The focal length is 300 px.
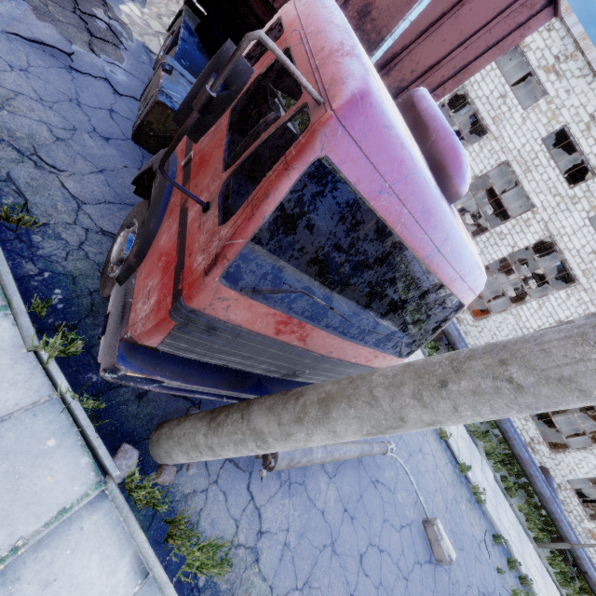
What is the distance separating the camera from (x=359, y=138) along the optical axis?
1.55 m

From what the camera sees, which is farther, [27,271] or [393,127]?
[27,271]

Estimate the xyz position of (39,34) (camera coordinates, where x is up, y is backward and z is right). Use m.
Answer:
(4.17, -4.72, -4.10)

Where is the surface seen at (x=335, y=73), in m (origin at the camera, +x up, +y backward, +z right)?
(1.19, -1.58, 0.20)

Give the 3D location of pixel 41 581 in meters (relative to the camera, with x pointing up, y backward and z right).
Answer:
(-2.27, -2.38, -2.05)

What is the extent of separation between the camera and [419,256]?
233 cm

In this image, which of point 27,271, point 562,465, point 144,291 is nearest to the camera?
point 144,291

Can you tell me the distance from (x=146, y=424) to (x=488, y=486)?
14056mm

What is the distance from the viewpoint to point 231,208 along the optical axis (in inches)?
96.7

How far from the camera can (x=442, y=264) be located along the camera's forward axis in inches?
100

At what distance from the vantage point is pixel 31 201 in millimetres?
3570

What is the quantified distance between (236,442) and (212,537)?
1.80 m

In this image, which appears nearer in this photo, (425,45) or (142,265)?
(142,265)

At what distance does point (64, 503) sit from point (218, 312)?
2505 millimetres

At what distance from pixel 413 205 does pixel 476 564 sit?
11.0 m

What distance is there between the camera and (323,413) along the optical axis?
7.23 ft

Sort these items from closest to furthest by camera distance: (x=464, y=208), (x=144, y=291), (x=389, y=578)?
1. (x=144, y=291)
2. (x=389, y=578)
3. (x=464, y=208)

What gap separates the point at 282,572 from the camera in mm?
3967

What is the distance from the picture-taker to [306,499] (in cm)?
480

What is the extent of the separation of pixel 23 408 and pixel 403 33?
6.16 m

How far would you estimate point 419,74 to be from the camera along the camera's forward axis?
443 centimetres

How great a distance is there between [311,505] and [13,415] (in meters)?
4.19

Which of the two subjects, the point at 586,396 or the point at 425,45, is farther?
the point at 425,45
